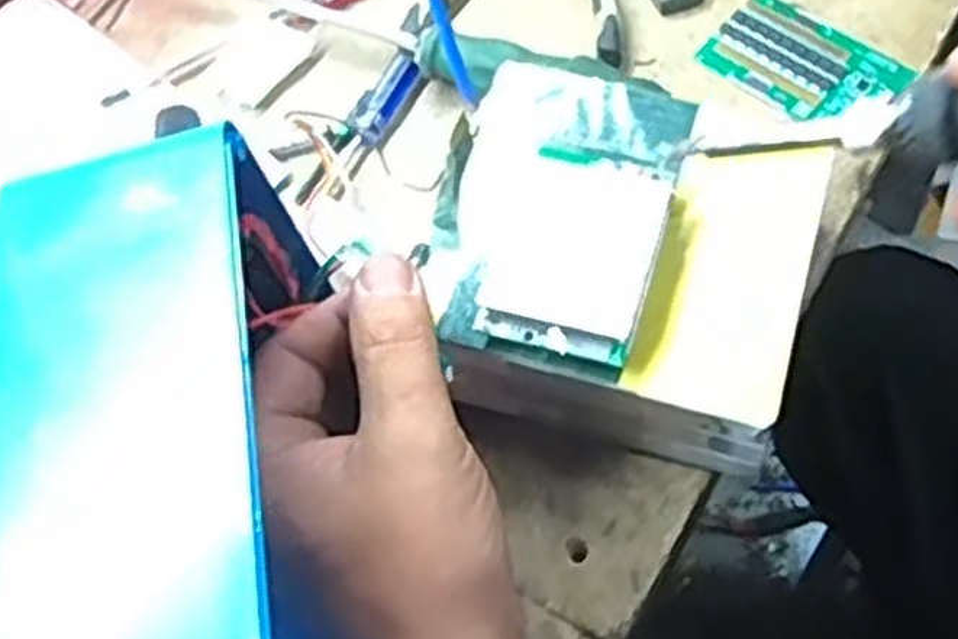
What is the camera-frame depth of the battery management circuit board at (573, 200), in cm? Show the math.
Opposite edges: (599, 74), (524, 353)
Real size parallel to the image plane ~ 10.2 cm
Size in the image = sqrt((599 - 524)**2 + (353 - 74)**2) = 289 px
Focal length ~ 1090 px
Distance = focal length * real size / size in the image = 1090 * 10.2 / 289 = 38.5 cm
